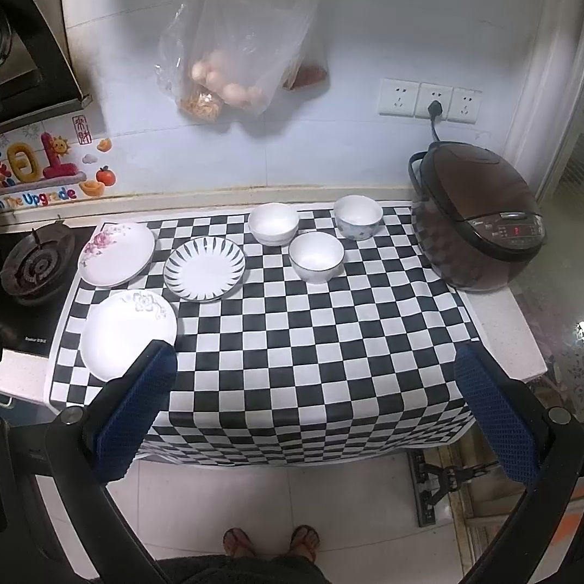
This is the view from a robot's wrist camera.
1. Compared with 25 centimeters, is the outer bowl near (358,214) narrower?
yes
2. In this gripper camera view, is the plain white bowl near (274,224) too wide to fit between fingers that open to 20 centimeters?
no
3. If the outer bowl near (358,214) were slid to the black-and-white checkered cloth near (292,371), which way would it move in the image, down or up?
down
4. What displacement of the plain white bowl near (274,224), in camera-frame left/right, up/down and forward/back, would make it coincide with the black-and-white checkered cloth near (292,371)? In cm, please. No need to be exact.
right by 5 centimeters; down by 26 centimeters; back by 21 centimeters
